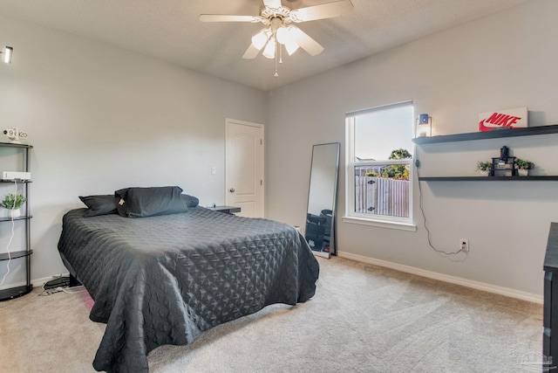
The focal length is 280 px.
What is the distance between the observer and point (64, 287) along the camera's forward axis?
2.80m

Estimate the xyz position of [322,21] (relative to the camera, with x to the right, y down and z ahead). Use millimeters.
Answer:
(434, -1656, 2811)

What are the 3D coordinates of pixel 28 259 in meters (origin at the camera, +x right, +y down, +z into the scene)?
(-2.50, 0.72, 2.79)

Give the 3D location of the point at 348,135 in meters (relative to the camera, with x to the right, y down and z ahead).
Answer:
(0.97, -0.71, 3.93)

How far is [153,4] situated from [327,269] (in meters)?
3.28

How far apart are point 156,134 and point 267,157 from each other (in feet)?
6.42

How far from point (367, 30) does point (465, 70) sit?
1.08m

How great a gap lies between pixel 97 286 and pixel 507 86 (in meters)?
3.80

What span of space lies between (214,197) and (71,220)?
1936 millimetres

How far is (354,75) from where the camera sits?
379cm

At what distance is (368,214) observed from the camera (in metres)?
3.81

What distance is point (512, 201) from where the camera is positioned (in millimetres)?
2621

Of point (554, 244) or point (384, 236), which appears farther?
point (384, 236)

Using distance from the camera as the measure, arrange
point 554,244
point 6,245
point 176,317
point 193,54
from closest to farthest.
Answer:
point 554,244 < point 176,317 < point 6,245 < point 193,54

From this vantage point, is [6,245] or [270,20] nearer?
[270,20]

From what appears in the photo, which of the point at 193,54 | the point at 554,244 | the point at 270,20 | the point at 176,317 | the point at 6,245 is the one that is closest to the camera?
the point at 554,244

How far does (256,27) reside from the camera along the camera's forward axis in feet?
9.62

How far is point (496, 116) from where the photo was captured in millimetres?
2625

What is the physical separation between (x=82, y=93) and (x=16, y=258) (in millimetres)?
1815

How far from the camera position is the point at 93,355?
5.77 ft

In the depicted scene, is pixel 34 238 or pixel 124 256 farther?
pixel 34 238

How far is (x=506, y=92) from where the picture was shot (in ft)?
8.59

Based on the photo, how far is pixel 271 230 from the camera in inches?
92.0
